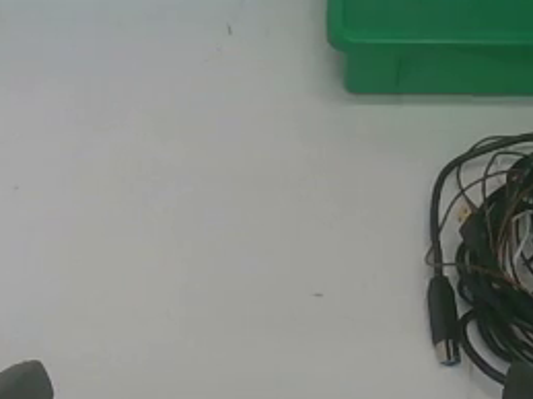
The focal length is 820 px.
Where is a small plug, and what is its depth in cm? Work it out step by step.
Location: (445, 323)
Endpoints: (438, 274), (449, 364)
Span in the image = sqrt((449 - 438)^2 + (364 - 274)^2) = 91 px
Real span ≈ 5.6 cm
Distance from the camera = focal length * real span / span in the image = 820 * 5.6 / 91 = 50.5 cm
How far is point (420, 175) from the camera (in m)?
0.554
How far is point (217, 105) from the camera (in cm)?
59.1
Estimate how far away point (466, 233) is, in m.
0.468
